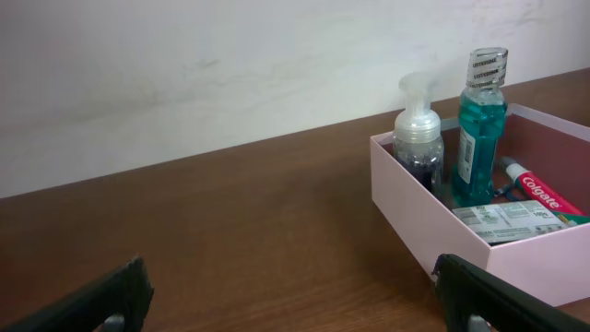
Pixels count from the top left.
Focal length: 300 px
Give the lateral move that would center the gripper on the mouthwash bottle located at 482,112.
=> Right 18.2 centimeters
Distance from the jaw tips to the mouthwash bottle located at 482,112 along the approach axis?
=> Approx. 21.3 centimeters
